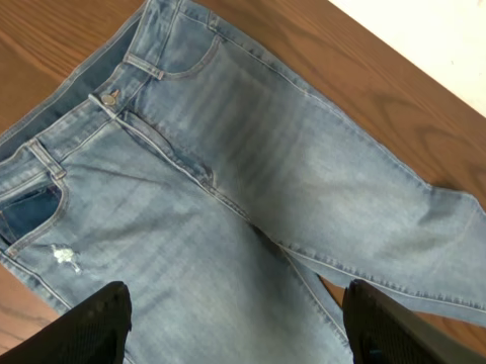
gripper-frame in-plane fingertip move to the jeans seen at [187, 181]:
Left: 0.064 meters; down: 0.111 meters.
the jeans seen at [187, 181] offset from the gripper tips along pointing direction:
0.305 meters.
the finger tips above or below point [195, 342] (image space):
Above.
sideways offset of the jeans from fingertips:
Left: 0.064 meters.
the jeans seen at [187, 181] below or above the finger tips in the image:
Above.
